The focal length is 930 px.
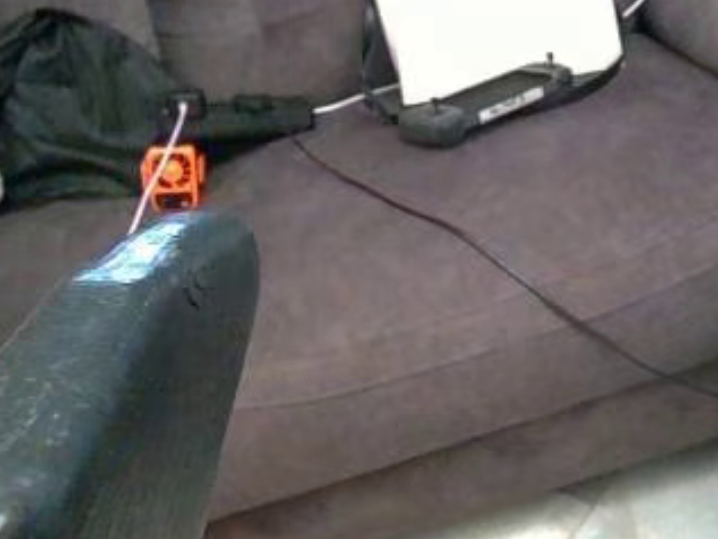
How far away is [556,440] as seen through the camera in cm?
101.6

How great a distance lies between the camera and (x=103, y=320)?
0.075 m

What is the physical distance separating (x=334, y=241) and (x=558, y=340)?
247mm

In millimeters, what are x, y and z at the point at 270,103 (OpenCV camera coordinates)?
(-114, -217, 1210)

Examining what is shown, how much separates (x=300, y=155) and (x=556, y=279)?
381 millimetres

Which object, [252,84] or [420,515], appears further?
[252,84]

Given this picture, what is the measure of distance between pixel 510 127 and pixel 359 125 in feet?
0.705

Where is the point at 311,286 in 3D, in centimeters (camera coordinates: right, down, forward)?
(-4.6, 1.5, 93.3)

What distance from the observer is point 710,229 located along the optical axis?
2.867 feet

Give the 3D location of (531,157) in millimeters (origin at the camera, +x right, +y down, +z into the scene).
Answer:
(181, -119, 962)

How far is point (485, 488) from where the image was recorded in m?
1.049

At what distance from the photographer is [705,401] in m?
1.004

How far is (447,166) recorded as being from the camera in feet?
3.250

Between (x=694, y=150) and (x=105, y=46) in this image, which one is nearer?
(x=694, y=150)

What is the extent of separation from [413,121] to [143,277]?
966 millimetres

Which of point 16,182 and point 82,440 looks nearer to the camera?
point 82,440

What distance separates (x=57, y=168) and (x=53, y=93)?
0.314 ft

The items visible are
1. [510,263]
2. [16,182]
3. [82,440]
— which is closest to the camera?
[82,440]

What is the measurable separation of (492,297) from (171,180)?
0.454 metres

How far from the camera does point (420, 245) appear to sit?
3.040 feet

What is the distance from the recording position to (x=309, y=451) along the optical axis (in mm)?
951

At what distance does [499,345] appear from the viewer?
0.904m

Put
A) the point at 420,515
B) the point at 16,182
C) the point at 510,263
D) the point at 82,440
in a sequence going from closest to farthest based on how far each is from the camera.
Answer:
the point at 82,440, the point at 510,263, the point at 420,515, the point at 16,182
